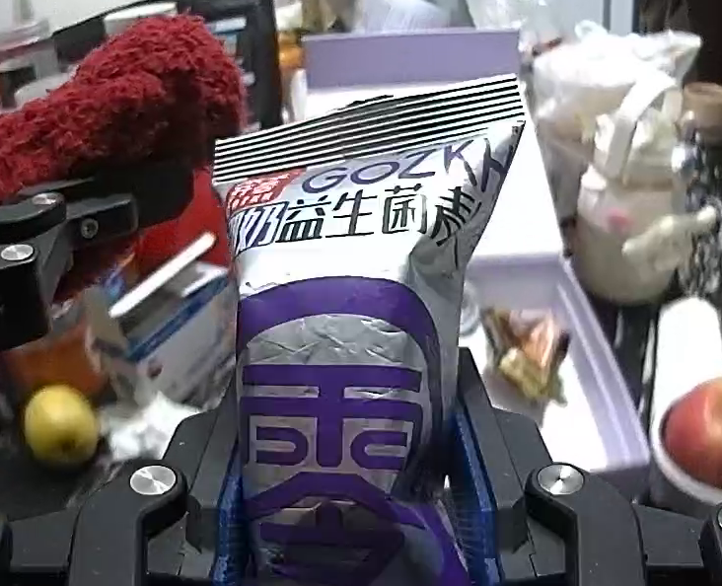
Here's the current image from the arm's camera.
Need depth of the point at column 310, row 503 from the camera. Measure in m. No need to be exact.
around 0.08 meters
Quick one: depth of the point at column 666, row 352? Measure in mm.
around 426 millimeters
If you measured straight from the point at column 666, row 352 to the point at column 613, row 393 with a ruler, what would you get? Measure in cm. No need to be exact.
around 9 centimeters
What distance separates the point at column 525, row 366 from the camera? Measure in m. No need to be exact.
around 0.41 meters
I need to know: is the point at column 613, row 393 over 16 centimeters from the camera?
yes
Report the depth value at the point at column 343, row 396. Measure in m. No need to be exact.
around 0.08 meters
